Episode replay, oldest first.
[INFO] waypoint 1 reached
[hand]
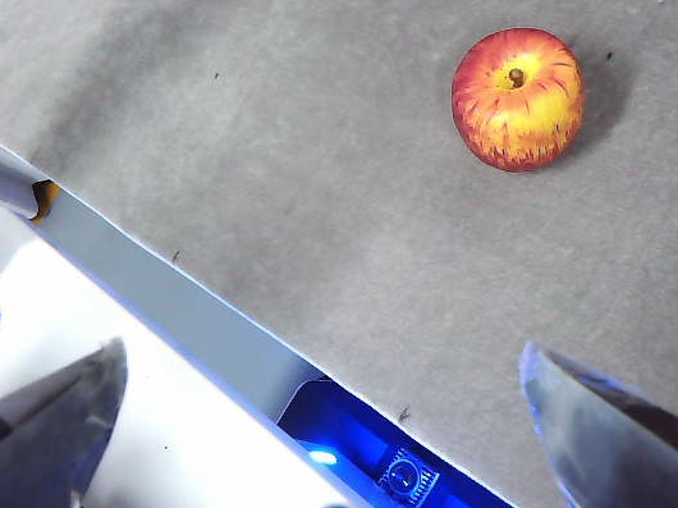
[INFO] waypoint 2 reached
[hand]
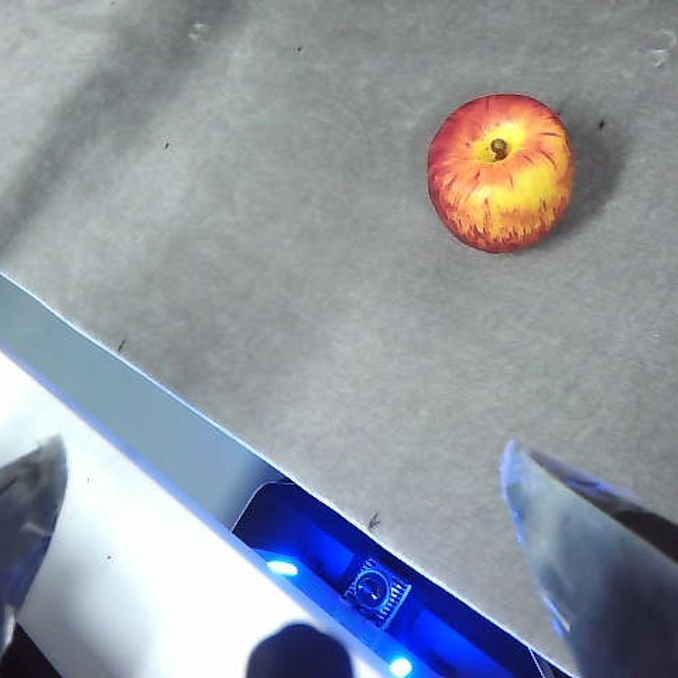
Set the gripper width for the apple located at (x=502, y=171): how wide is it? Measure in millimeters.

My estimate is 67mm.

